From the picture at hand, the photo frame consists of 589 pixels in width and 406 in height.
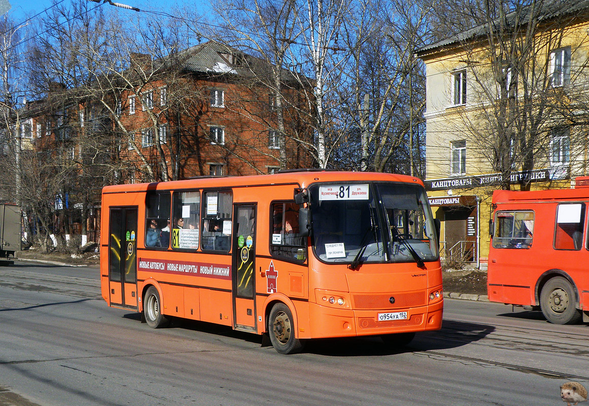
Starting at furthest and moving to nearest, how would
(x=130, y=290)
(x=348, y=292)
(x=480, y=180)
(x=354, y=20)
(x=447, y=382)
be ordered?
(x=354, y=20) > (x=480, y=180) > (x=130, y=290) > (x=348, y=292) > (x=447, y=382)

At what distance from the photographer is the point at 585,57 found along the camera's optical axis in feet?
75.8

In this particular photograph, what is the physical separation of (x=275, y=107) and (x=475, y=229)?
1029cm

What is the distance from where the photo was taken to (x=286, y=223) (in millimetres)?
9289

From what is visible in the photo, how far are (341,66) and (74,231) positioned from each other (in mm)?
33646

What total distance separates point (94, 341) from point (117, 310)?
4.71 m

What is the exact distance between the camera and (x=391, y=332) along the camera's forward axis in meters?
8.73

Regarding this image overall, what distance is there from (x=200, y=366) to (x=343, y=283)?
210cm

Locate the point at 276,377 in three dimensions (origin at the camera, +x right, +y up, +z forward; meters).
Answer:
(-0.21, -2.00, 7.58)

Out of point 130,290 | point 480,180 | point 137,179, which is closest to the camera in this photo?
point 130,290

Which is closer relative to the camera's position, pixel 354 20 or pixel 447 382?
pixel 447 382

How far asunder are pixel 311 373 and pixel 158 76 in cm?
3170

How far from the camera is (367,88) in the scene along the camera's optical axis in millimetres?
32844

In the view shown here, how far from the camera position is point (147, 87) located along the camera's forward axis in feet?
123

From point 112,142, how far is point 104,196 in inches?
964

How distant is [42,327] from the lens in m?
12.1

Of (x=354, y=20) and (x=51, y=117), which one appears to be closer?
(x=354, y=20)

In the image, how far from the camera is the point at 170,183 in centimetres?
1215

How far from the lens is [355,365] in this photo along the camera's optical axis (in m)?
8.39

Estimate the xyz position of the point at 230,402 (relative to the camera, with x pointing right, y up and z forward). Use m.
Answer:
(-0.62, -1.93, 6.41)

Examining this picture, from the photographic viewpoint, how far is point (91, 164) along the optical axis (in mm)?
37312

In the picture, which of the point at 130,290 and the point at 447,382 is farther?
the point at 130,290

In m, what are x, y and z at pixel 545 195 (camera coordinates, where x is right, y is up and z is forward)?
(5.28, 0.17, 13.95)
